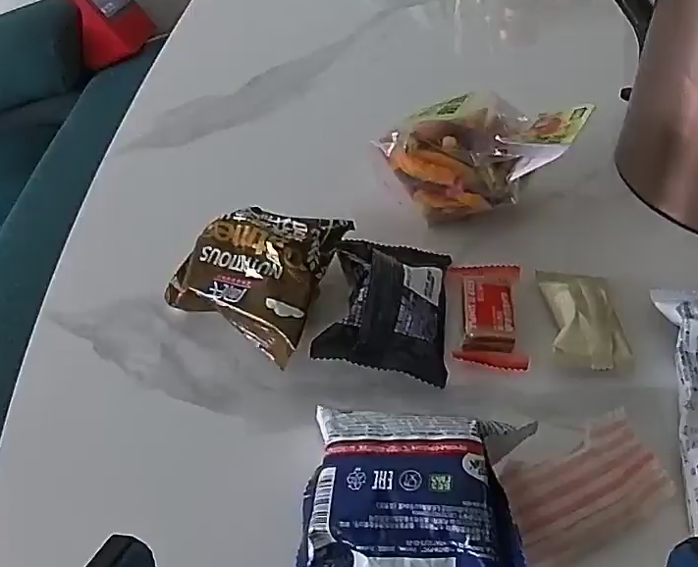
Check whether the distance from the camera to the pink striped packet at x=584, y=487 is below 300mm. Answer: Yes
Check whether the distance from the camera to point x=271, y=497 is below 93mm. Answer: No
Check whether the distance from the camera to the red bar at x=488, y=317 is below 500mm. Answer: Yes
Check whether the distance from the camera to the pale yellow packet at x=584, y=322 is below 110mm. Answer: No
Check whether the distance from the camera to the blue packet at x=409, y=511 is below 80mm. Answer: No
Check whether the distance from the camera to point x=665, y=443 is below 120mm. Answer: No
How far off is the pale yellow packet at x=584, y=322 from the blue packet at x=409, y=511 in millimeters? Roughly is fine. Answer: Roughly 131mm
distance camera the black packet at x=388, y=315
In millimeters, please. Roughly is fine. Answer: Roughly 267mm
